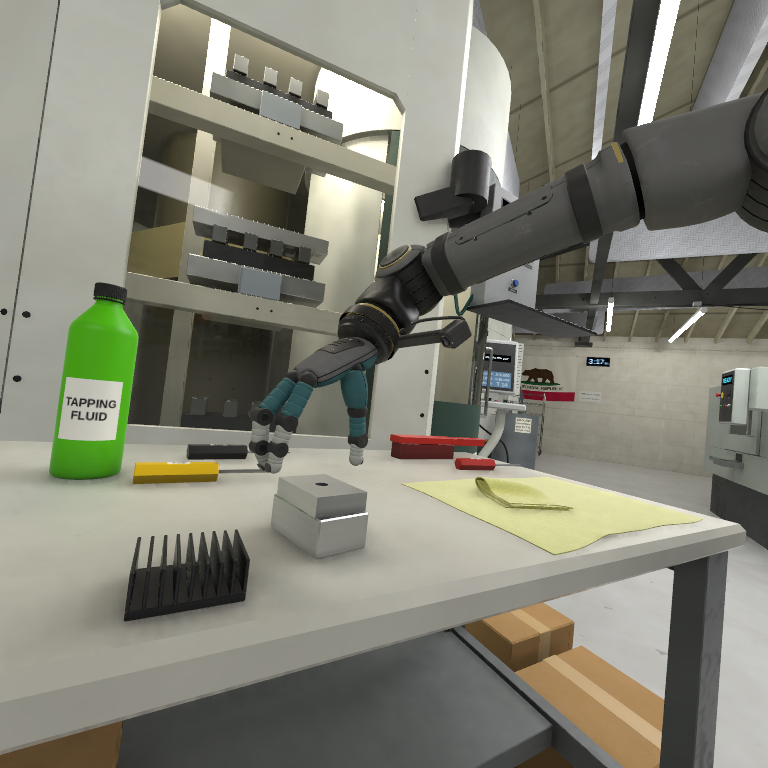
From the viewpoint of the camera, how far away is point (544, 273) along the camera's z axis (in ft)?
27.279

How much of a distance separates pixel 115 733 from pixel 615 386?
10.709 m

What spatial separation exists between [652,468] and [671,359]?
2.626 metres

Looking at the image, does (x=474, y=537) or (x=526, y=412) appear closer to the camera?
(x=474, y=537)

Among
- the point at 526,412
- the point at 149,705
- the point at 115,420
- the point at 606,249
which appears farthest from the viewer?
the point at 526,412

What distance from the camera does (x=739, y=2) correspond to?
221.5 cm

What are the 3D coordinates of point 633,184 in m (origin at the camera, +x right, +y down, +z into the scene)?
(0.184, -0.147, 0.272)

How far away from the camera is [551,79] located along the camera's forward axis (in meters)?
4.061

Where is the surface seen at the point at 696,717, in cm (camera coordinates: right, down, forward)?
(43.7, 46.6, 51.6)

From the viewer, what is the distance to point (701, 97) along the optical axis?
9.406 feet

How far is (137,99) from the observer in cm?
81.6

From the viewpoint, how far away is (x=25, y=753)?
1.391 ft

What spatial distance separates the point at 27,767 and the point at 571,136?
21.504ft

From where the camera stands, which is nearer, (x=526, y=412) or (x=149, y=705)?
(x=149, y=705)

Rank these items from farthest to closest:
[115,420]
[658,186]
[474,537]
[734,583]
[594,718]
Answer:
[734,583] → [594,718] → [115,420] → [474,537] → [658,186]

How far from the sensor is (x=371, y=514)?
40.8 centimetres

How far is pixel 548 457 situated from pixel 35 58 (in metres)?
9.545

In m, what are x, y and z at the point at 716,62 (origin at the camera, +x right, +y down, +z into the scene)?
(2.308, -2.232, 2.564)

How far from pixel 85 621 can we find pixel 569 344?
35.812 feet

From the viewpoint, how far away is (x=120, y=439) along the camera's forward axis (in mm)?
448

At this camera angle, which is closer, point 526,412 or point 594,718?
point 594,718

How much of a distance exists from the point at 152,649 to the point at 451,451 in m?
0.758

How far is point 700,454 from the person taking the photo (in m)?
8.383
